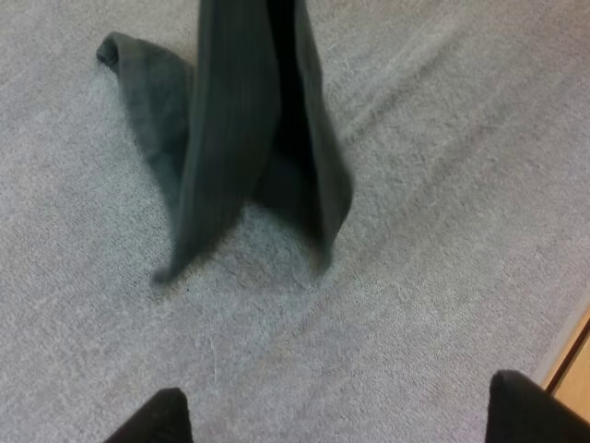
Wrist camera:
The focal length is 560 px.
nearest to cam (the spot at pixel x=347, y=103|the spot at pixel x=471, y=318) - the spot at pixel x=471, y=318
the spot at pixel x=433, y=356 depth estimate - 369 millimeters
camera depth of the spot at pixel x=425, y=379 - 363 millimeters
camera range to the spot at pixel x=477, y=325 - 378 millimeters
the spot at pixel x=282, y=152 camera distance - 419 millimeters
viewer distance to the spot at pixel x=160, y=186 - 404 millimeters
